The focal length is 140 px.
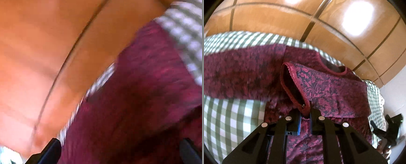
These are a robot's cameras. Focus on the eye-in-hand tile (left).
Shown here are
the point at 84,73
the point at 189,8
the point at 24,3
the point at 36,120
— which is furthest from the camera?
the point at 36,120

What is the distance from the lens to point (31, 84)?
0.514 meters

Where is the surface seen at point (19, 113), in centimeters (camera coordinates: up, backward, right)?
(-14.7, -62.5, -41.6)

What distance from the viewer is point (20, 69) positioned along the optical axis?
47.2 cm

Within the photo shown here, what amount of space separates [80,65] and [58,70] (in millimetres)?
79

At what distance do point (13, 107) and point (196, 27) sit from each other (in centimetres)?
75.1

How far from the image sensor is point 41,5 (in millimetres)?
332

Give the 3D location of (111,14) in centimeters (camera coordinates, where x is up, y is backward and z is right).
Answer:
(18.3, -35.5, 2.2)

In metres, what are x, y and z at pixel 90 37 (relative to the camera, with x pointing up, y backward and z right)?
(0.130, -0.399, -0.031)

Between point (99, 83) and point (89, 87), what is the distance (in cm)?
8.4

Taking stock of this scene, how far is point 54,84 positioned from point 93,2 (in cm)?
31.6

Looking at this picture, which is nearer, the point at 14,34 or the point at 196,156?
the point at 196,156

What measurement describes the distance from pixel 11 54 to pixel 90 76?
0.303 metres

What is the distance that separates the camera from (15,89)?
52.9 centimetres

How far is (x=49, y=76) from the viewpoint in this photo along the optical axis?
0.491 metres

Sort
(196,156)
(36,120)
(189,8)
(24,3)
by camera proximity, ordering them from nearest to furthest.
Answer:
1. (196,156)
2. (189,8)
3. (24,3)
4. (36,120)

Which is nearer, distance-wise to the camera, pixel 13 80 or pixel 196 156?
pixel 196 156

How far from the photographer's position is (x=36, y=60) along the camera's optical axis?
45.0 cm

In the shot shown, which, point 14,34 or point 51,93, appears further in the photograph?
point 51,93

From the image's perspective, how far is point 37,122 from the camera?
655mm

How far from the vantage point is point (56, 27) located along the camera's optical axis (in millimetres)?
380

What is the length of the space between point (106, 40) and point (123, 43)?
0.166 ft

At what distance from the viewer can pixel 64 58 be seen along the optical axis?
0.447 m
